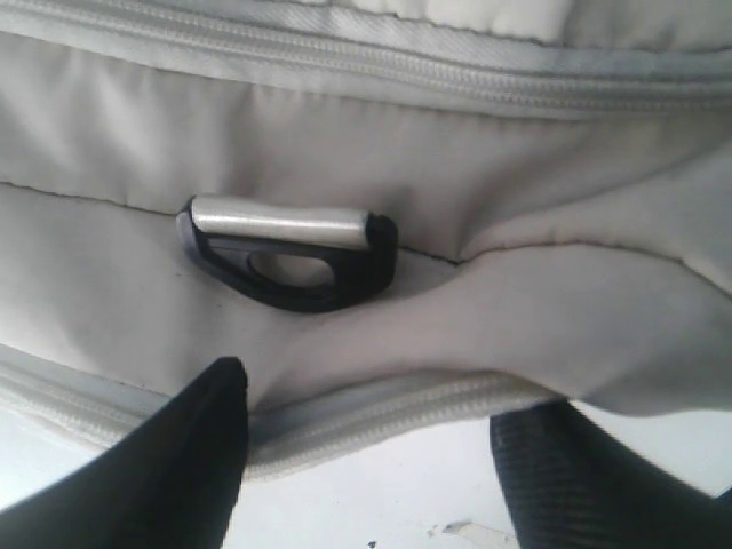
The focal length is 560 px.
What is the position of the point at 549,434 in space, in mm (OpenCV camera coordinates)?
(29, 29, 89)

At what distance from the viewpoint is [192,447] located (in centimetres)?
8.7

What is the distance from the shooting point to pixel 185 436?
8.5 cm

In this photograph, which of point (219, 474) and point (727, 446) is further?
point (727, 446)

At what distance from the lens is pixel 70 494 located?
70 millimetres

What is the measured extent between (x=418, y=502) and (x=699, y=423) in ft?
0.417

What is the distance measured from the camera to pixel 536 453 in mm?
94

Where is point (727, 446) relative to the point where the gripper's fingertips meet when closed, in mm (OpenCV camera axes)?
(141, 46, 103)

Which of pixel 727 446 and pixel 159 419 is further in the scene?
pixel 727 446

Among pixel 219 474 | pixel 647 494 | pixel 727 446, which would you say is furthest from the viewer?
pixel 727 446

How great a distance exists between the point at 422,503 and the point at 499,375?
191mm

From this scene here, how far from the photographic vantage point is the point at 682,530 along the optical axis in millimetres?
63

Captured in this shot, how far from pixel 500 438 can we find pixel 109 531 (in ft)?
0.250

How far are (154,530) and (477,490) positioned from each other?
0.220 metres

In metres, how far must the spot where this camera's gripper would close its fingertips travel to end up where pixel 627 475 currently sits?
0.055

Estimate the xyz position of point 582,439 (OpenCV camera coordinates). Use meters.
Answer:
(0.033, 0.029, 0.085)

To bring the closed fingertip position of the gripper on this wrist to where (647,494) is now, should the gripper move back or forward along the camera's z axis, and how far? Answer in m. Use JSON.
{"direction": "back", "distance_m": 0.048}

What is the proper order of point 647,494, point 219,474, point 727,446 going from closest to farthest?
1. point 647,494
2. point 219,474
3. point 727,446

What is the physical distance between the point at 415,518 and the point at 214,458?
0.205m

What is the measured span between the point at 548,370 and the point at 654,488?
3.1 cm

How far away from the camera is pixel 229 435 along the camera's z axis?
0.104m

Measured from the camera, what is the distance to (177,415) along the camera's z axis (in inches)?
3.58

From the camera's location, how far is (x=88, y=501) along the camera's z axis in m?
0.068

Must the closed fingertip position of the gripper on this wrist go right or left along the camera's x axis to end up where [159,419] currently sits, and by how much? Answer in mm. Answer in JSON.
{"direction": "left", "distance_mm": 34}

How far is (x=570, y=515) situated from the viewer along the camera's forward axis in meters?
0.081

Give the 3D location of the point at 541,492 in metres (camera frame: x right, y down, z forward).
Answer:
(0.029, 0.040, 0.093)
